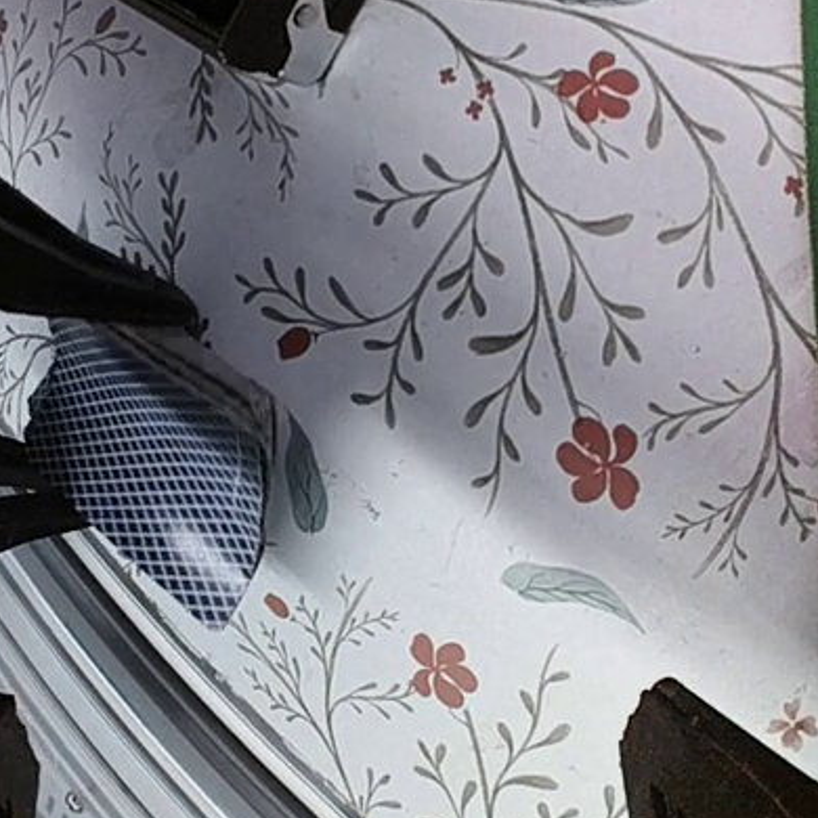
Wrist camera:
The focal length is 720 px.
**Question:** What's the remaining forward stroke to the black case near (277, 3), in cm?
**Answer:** 9.2

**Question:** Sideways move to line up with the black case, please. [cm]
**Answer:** left 0.9

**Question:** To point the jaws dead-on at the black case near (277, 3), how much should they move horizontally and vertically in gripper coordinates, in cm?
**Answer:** left 0.9 / up 9.9

